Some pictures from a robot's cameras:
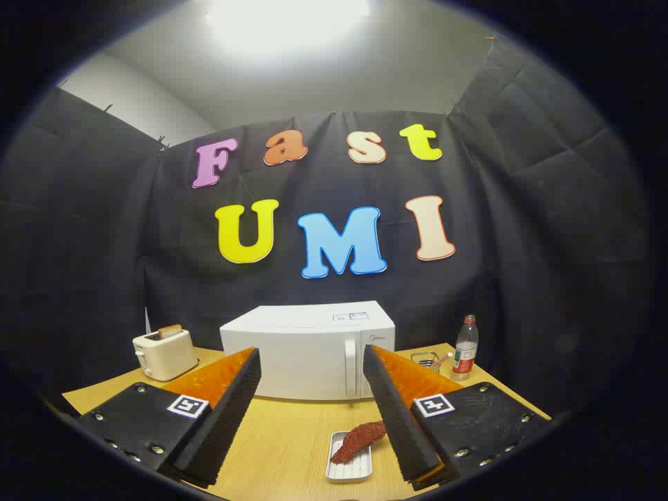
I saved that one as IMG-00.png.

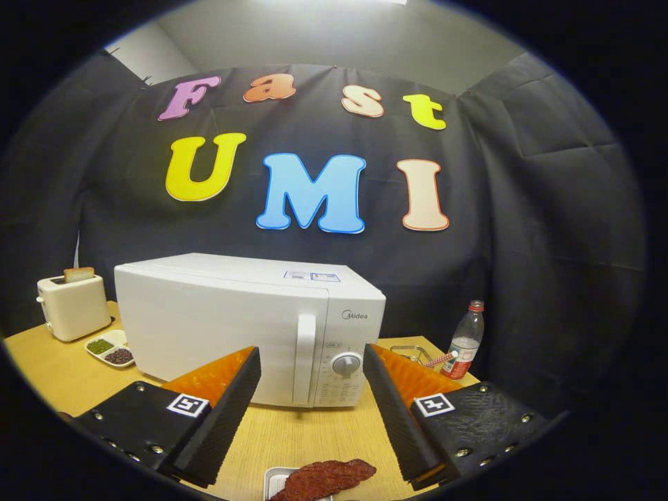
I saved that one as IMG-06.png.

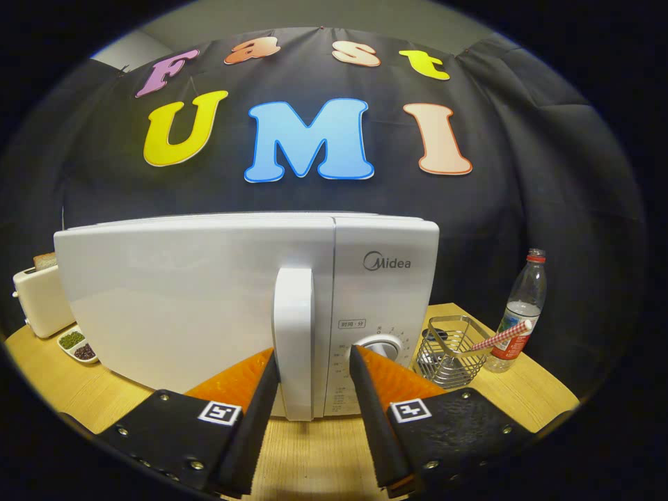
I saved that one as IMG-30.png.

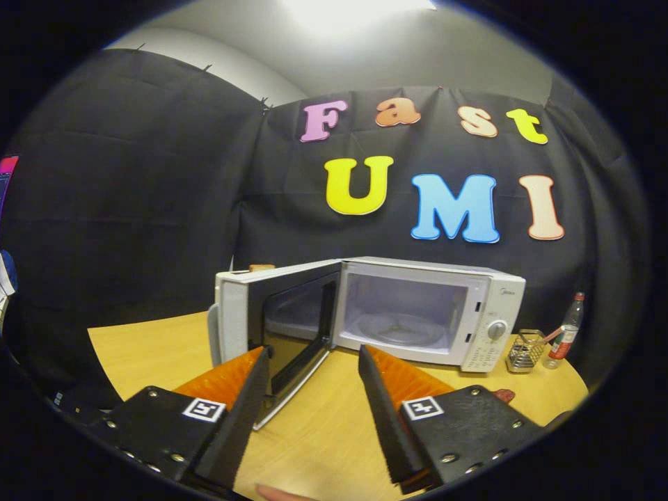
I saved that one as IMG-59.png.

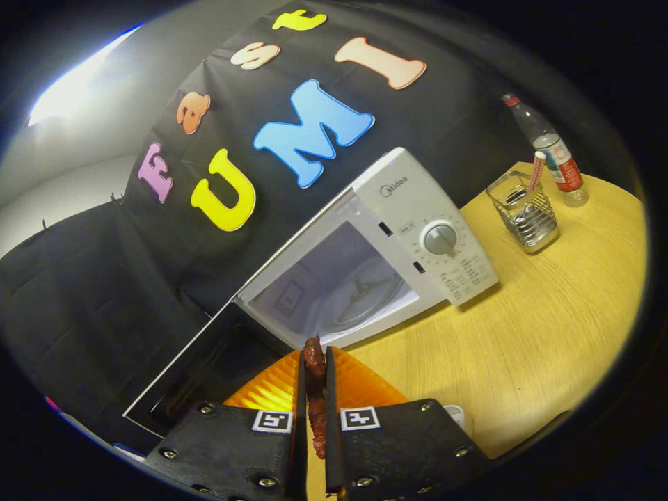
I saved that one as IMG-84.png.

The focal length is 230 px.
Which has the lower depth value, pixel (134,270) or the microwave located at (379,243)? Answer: microwave located at (379,243)
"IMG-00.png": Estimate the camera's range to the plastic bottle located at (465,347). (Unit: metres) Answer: 0.442
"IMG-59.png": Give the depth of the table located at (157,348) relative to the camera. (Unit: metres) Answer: 0.324
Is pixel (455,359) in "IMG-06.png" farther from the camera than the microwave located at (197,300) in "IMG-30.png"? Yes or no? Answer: yes
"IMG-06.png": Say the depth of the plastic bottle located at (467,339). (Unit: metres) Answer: 0.323
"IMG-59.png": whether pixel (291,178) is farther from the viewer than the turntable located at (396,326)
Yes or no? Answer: yes
